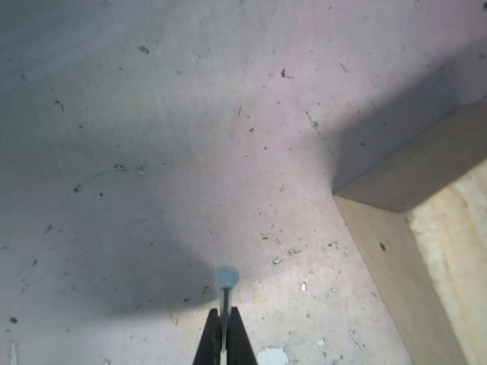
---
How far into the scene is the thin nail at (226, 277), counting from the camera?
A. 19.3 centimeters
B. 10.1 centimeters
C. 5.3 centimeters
B. 10.1 centimeters
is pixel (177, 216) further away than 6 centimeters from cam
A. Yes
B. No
A. Yes
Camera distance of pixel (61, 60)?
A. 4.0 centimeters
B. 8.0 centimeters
B. 8.0 centimeters
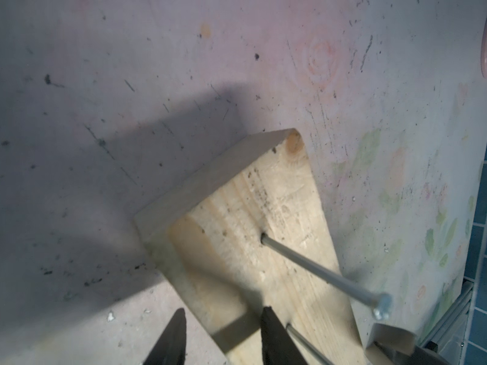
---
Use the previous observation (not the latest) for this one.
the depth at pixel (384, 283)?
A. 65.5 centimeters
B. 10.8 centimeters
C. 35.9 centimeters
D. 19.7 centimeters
B. 10.8 centimeters
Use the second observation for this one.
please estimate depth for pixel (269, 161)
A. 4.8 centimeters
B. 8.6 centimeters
B. 8.6 centimeters
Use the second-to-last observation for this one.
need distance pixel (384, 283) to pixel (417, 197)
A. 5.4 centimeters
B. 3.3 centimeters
A. 5.4 centimeters
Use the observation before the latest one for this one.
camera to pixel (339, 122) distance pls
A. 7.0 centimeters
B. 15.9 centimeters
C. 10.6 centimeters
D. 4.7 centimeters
C. 10.6 centimeters
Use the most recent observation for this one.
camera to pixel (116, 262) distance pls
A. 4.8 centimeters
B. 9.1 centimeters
B. 9.1 centimeters
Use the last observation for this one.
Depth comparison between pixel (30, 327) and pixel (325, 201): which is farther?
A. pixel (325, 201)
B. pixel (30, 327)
A. pixel (325, 201)
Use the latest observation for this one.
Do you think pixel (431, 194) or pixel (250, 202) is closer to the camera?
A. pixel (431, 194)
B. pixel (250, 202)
B. pixel (250, 202)
